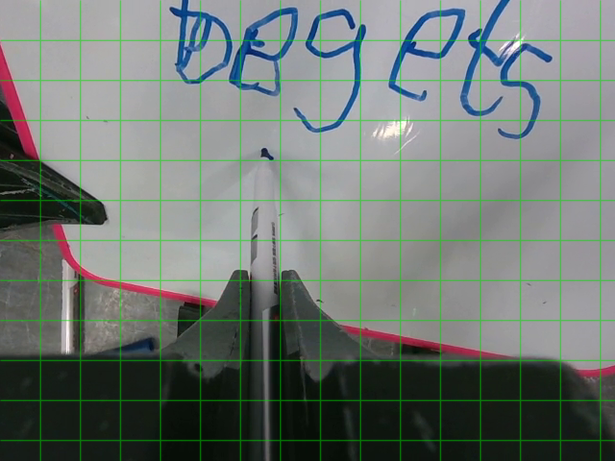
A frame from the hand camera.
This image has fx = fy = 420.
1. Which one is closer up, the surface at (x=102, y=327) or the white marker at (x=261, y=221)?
The white marker at (x=261, y=221).
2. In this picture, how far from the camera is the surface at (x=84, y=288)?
The camera is 275 mm from the surface at (x=84, y=288).
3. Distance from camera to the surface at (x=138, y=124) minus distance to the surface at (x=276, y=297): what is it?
Something like 72 mm.
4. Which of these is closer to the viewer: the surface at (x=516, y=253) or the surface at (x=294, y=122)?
The surface at (x=294, y=122) is the nearer one.
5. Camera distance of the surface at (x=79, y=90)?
Its depth is about 171 mm.
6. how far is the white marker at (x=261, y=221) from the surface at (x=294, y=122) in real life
It's about 47 mm.
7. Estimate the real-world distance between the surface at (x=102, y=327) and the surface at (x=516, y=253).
Around 258 mm.
